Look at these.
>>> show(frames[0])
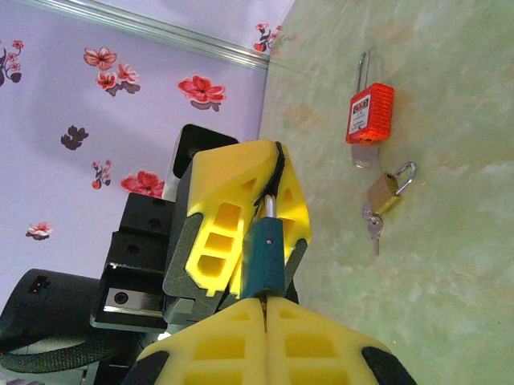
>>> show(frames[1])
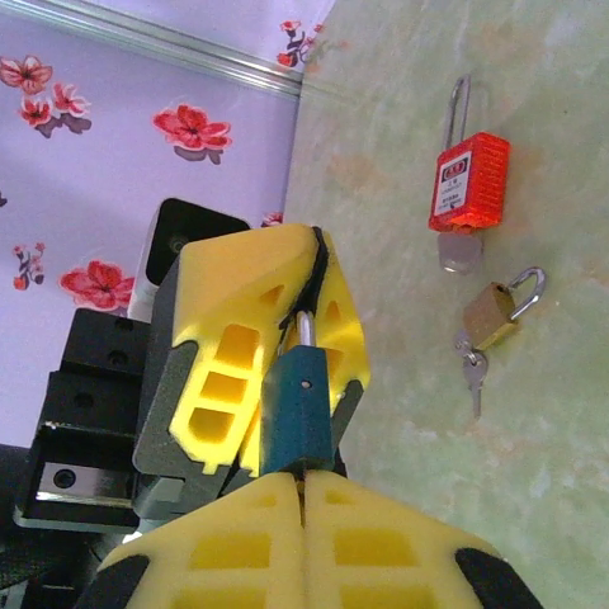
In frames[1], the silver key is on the right.
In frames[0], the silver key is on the right.
